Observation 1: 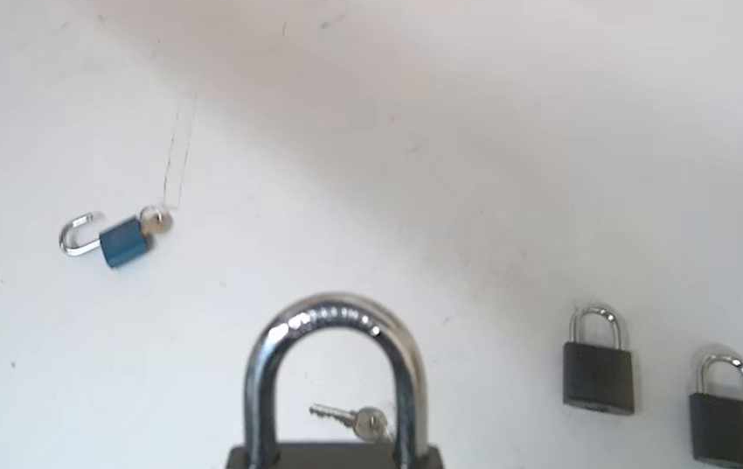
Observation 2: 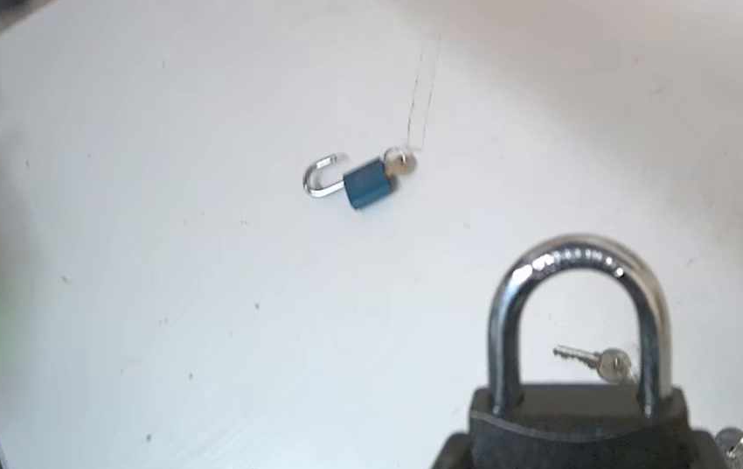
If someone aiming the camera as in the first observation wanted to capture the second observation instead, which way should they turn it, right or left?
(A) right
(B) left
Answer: (B)
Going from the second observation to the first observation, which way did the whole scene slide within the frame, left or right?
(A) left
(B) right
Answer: (A)
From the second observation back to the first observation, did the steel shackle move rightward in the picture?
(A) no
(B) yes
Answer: (A)
